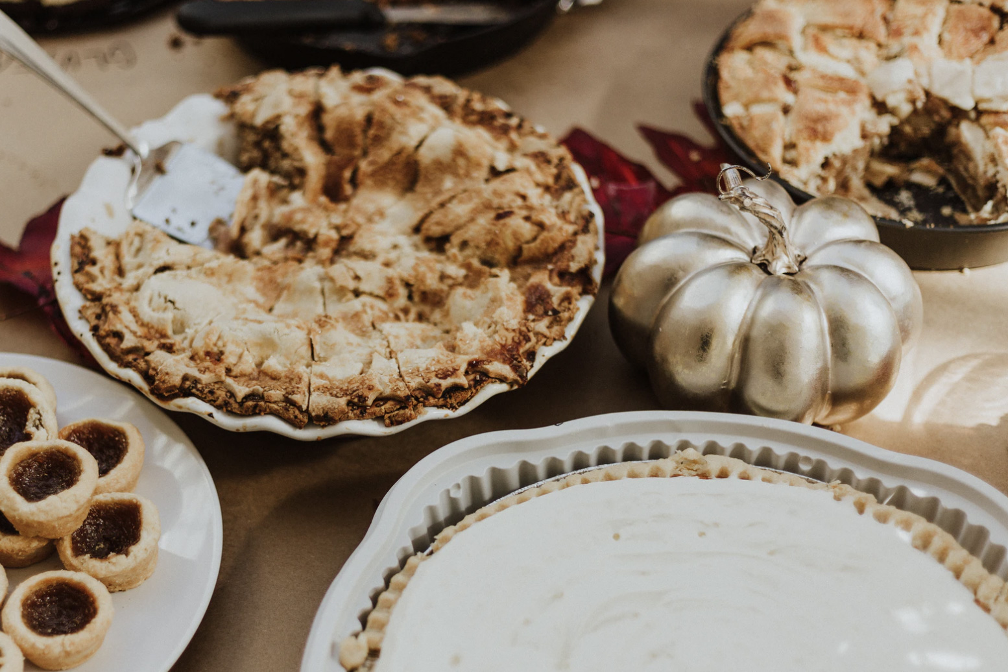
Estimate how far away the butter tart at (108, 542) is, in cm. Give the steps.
Edges: (57, 542), (158, 542)
Physical size ≈ 4.1 cm
Size in pixels = 158 − 57 = 101 px
Focal length ≈ 1880 px
Distance = focal length × physical size ÷ size in pixels = 1880 × 4.1 ÷ 101 = 76.3 cm
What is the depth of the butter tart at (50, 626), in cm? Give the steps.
Edges: (1, 619), (112, 619)
Physical size ≈ 4.5 cm
Size in pixels = 112 − 1 = 111 px
Distance = focal length × physical size ÷ size in pixels = 1880 × 4.5 ÷ 111 = 76.2 cm
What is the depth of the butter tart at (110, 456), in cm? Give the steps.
Edges: (59, 437), (142, 437)
Physical size ≈ 3.6 cm
Size in pixels = 142 − 59 = 83 px
Distance = focal length × physical size ÷ size in pixels = 1880 × 3.6 ÷ 83 = 81.5 cm
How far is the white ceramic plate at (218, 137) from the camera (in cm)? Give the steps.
Edges: (88, 167), (509, 390)
Physical size ≈ 22.3 cm
Size in pixels = √((509 − 88)² + (390 − 167)²) = 476 px
Distance = focal length × physical size ÷ size in pixels = 1880 × 22.3 ÷ 476 = 88.1 cm
